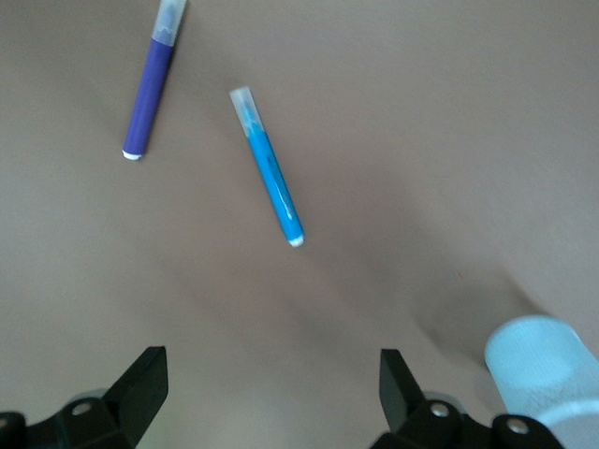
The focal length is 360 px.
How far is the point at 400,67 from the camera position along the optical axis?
0.842 ft

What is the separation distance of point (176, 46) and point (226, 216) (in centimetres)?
14.0

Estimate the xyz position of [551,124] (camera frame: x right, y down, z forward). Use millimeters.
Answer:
(179, -73, 257)

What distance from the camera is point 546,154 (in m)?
0.27

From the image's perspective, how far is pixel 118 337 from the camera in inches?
15.64

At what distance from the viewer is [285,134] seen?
0.939ft

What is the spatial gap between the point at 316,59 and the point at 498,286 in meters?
0.24

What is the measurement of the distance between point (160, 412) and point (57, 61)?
0.39 m

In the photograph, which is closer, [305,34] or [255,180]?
[305,34]

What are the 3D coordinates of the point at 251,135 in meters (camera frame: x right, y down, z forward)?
(-0.039, -0.071, 0.283)

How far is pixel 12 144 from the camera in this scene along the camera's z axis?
1.059ft

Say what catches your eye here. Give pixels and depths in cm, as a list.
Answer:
- blue cup (547, 369): 26.5 cm
- blue marker (269, 168): 29.0 cm
- purple marker (151, 84): 27.4 cm

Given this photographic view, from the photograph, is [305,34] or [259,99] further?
[259,99]

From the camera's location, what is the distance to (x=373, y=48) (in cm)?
25.4

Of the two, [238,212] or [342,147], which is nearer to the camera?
[342,147]

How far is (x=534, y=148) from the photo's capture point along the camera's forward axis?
0.868 feet

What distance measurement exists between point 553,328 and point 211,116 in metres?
0.33

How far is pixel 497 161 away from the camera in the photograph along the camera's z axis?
27.2 centimetres
